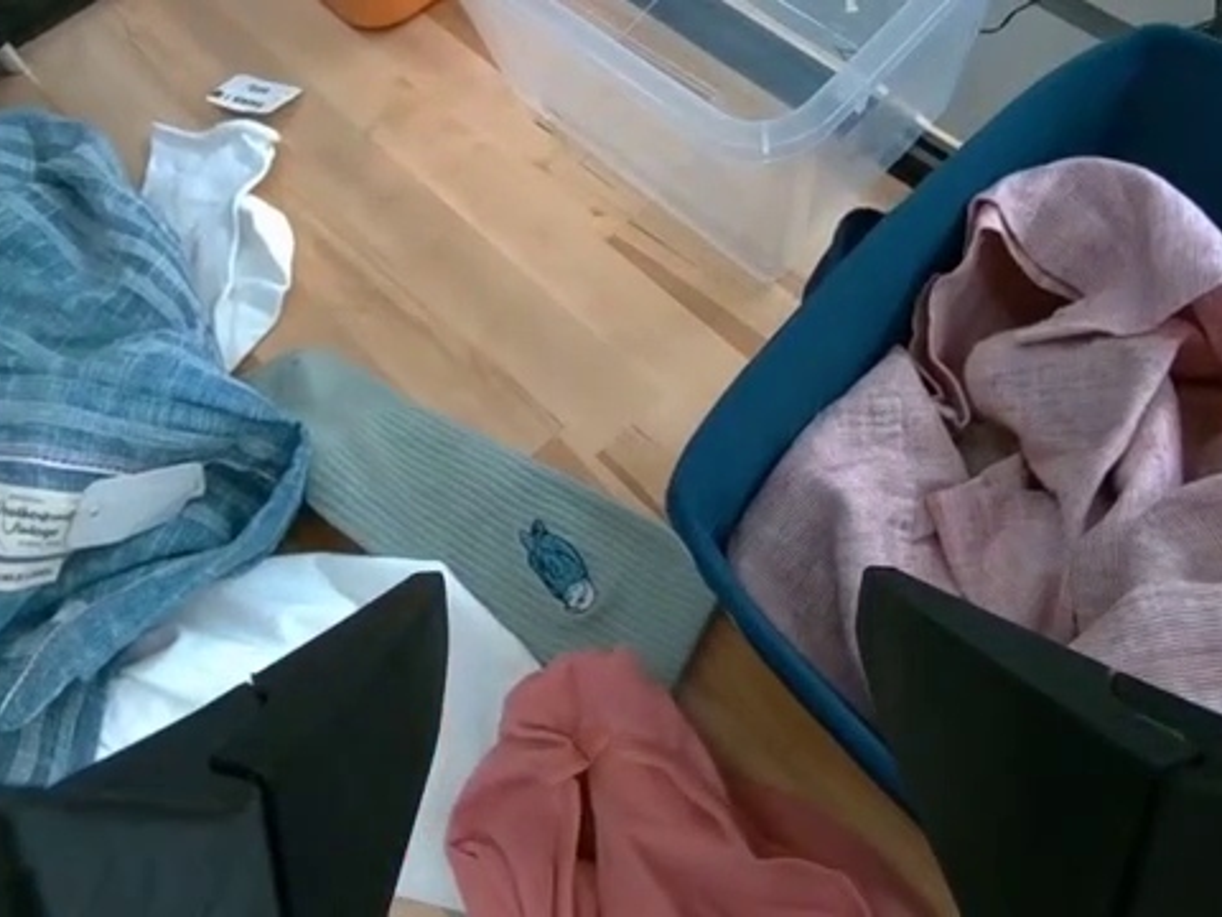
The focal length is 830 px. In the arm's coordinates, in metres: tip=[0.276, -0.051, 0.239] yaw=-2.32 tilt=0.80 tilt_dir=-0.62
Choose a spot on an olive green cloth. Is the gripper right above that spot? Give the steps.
Olive green cloth: at (484, 520)
Spot straight below the gripper: (698, 748)
Gap right in the picture ≈ -0.093 m
Gap up in the picture ≈ 0.106 m
Picture right, in the arm's axes = (cos(yaw), sin(yaw)) = (cos(-2.32), sin(-2.32)) = (-0.681, -0.732)
Picture up, in the arm's axes = (-sin(yaw), cos(yaw)) = (0.732, -0.681)
Move = gap right * picture right + gap up * picture up = -0.093 * (-0.681, -0.732) + 0.106 * (0.732, -0.681) = (0.141, -0.004) m
Goal = tip + move = (0.276, -0.051) + (0.141, -0.004) = (0.417, -0.055) m
Distance to move = sqrt(0.141^2 + (-0.004)^2) = 0.141 m
Lined up (within 0.02 m)? 0.141 >= 0.02, so no
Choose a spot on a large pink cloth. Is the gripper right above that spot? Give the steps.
Large pink cloth: at (1083, 485)
Spot straight below the gripper: (698, 748)
Gap right in the picture ≈ 0.124 m
Gap up in the picture ≈ 0.070 m
Picture right, in the arm's axes = (cos(yaw), sin(yaw)) = (cos(-2.32), sin(-2.32)) = (-0.681, -0.732)
Picture up, in the arm's axes = (-sin(yaw), cos(yaw)) = (0.732, -0.681)
Move = gap right * picture right + gap up * picture up = 0.124 * (-0.681, -0.732) + 0.070 * (0.732, -0.681) = (-0.033, -0.138) m
Goal = tip + move = (0.276, -0.051) + (-0.033, -0.138) = (0.243, -0.189) m
Distance to move = sqrt((-0.033)^2 + (-0.138)^2) = 0.142 m
Lined up (within 0.02 m)? 0.142 >= 0.02, so no
